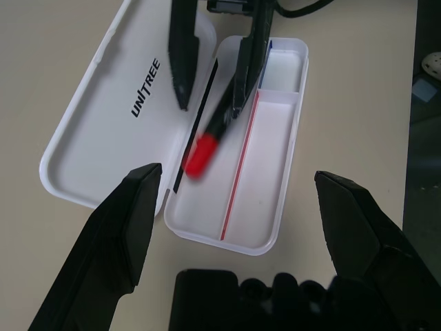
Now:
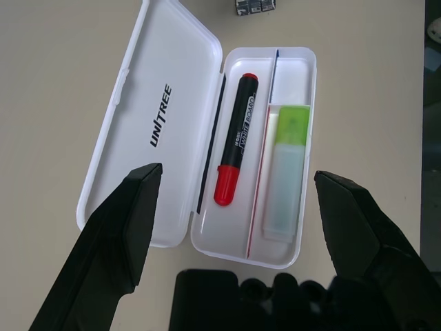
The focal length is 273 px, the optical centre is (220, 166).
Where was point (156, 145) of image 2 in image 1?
[137, 115]
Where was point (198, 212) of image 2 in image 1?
[175, 191]
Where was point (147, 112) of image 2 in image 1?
[131, 81]
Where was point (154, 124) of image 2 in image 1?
[138, 94]
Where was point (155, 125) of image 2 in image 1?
[138, 95]
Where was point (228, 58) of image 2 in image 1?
[222, 44]
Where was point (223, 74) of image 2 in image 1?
[215, 59]
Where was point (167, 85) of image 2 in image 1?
[155, 59]
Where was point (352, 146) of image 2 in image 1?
[338, 135]
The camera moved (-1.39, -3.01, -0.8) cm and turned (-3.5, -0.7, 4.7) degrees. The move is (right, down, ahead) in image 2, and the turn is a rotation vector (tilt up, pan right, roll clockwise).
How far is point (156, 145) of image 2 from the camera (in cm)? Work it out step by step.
Match in image 1: (137, 115)
Lens distortion: small
Without the rotation = (137, 115) rotated by (3.5, 0.7, -4.7) degrees = (135, 105)
Disparity in y = 105 − 145 = -40 px
Pixels from centre = 105 − 166 = -61 px
Depth = (focal length × move down − pixels from centre × move ahead) ÷ disparity = (273 × (-3.01) − (-61) × (-0.8)) ÷ (-40) = (-821.73 − 48.8) ÷ (-40) = -870.53 ÷ (-40) = 21.8 cm
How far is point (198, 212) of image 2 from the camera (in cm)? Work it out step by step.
Match in image 1: (175, 191)
Lens distortion: small
Without the rotation = (175, 191) rotated by (3.5, 0.7, -4.7) degrees = (180, 178)
Disparity in y = 178 − 212 = -34 px
Pixels from centre = 178 − 166 = 12 px
Depth = (focal length × move down − pixels from centre × move ahead) ÷ disparity = (273 × (-3.01) − 12 × (-0.8)) ÷ (-34) = (-821.73 − (-9.6)) ÷ (-34) = -812.13 ÷ (-34) = 23.9 cm
